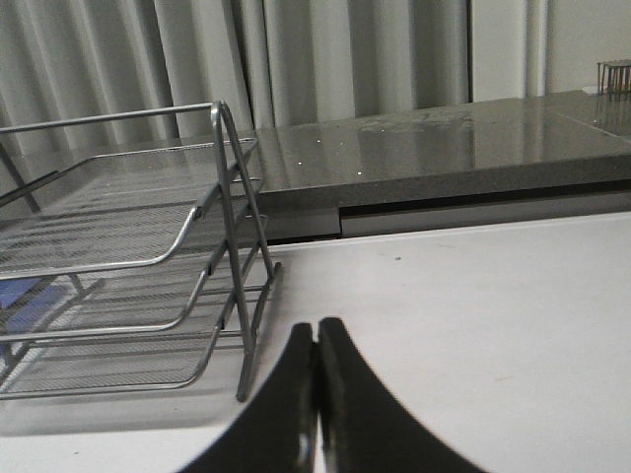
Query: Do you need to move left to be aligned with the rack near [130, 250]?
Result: yes
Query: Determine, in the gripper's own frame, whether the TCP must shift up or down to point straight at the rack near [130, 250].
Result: You'd move down.
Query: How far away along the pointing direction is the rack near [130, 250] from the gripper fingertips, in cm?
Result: Roughly 29.9 cm ahead of the tips.
